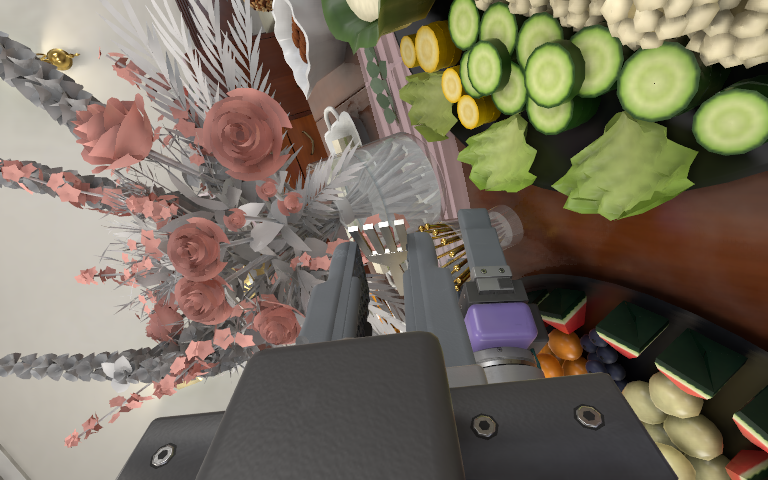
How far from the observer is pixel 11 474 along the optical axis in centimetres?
213.3

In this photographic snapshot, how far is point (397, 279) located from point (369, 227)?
9.6 centimetres

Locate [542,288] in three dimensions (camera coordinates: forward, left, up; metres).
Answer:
(0.374, -0.169, -0.052)

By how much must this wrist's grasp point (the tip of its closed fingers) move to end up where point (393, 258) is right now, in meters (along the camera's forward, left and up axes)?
(0.019, -0.003, 0.001)

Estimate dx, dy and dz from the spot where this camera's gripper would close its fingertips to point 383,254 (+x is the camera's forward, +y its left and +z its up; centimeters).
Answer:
(1.1, 0.2, 0.4)

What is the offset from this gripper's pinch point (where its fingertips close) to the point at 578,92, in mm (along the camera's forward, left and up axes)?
(66, -123, 105)

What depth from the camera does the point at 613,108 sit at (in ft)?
0.773

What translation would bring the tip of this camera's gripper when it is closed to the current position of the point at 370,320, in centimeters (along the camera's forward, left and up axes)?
(24.8, 1.7, -8.3)

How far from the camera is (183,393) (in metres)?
2.477

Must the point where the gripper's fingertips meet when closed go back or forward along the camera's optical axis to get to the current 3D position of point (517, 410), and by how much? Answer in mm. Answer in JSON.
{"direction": "back", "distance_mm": 94}

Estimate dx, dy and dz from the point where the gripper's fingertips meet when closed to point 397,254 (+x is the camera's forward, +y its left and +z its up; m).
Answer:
(0.013, -0.005, 0.003)

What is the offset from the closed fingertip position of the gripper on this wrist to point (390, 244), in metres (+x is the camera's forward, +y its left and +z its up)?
(-0.002, -0.002, 0.009)

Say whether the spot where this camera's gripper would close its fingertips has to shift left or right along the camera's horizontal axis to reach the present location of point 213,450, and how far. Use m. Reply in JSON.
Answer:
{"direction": "left", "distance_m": 0.022}

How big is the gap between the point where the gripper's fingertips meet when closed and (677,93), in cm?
17.2

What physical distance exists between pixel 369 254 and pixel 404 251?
17 mm

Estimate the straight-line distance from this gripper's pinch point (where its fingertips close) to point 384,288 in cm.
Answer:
31.1

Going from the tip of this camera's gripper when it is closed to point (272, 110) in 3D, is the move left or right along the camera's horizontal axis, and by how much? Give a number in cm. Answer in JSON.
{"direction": "left", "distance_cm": 9.4}

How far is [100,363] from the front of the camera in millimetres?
391

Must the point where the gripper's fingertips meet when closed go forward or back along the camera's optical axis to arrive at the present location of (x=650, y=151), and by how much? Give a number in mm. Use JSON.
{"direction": "forward", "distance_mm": 56}
